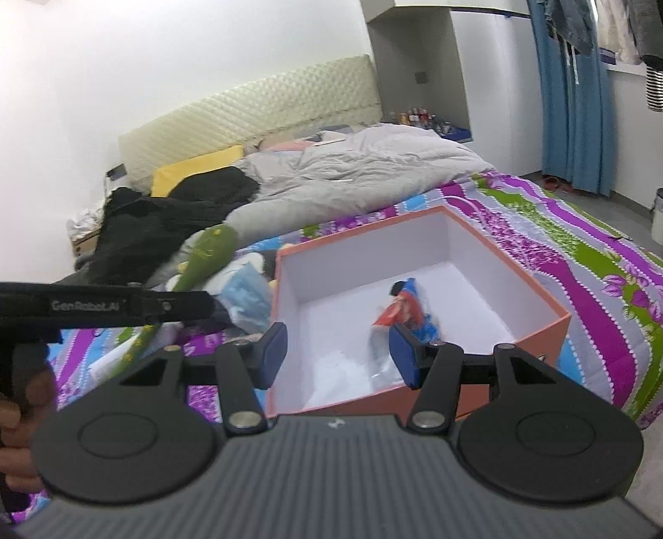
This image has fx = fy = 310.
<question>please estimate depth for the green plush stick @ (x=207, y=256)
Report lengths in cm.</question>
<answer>Approximately 55.3 cm.</answer>
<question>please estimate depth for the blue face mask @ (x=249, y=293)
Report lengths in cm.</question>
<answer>Approximately 49.5 cm.</answer>
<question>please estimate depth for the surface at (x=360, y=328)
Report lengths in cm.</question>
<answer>Approximately 49.6 cm.</answer>
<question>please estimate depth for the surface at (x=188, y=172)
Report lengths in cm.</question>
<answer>Approximately 174.1 cm.</answer>
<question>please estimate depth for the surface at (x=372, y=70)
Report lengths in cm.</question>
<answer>Approximately 180.3 cm.</answer>
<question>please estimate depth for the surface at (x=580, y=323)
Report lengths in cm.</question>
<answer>Approximately 34.3 cm.</answer>
